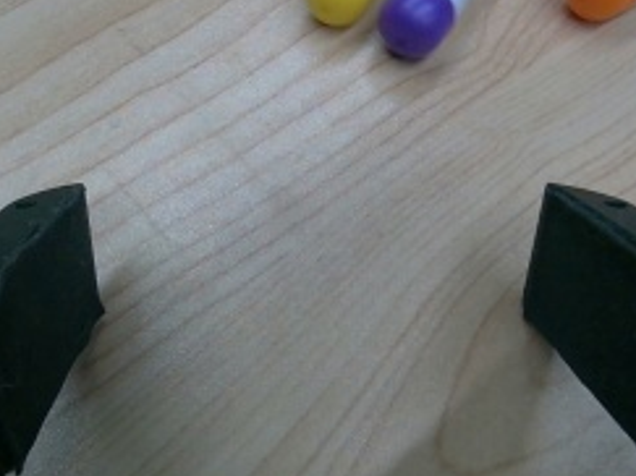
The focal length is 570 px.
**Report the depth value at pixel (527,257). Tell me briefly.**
The range from the camera to pixel (527,257) is 108 millimetres.

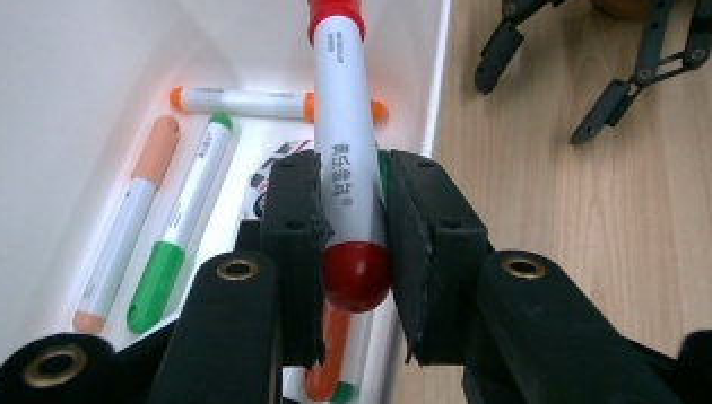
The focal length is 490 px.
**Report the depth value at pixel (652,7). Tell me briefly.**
The range from the camera to pixel (652,7) is 254 millimetres.

